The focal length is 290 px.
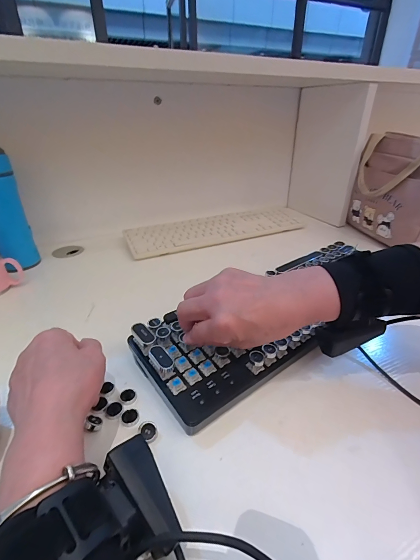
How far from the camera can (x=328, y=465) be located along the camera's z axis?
0.246 metres

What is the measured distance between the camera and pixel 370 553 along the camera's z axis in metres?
0.195

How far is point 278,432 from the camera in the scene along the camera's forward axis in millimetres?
269

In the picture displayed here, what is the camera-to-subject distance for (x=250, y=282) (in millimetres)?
273

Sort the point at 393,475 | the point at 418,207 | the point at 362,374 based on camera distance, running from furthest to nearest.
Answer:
the point at 418,207 → the point at 362,374 → the point at 393,475

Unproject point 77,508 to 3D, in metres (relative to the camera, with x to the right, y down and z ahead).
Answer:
(-0.069, 0.120, 0.151)

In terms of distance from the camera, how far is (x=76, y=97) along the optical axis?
1.858 ft

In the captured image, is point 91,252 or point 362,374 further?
point 91,252

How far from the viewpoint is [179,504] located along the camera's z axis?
0.219 metres

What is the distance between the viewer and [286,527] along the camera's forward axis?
207mm

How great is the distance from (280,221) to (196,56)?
401mm

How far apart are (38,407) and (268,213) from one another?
0.678 metres

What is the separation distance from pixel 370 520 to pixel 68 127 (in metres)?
0.750

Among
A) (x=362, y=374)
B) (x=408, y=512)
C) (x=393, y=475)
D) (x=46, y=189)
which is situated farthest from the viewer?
(x=46, y=189)

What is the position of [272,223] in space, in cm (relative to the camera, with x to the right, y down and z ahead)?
(15.6, -14.0, 71.5)

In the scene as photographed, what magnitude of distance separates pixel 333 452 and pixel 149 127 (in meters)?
0.707

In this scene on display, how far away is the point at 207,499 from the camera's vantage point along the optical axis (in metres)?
0.222

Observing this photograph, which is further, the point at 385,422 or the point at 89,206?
the point at 89,206

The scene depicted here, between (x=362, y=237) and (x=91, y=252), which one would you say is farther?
(x=362, y=237)

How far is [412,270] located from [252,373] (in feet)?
0.601

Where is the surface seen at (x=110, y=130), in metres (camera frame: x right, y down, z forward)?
(-0.222, -0.334, 0.640)

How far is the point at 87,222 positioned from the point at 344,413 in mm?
653

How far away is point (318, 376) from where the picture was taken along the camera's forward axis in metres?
0.328
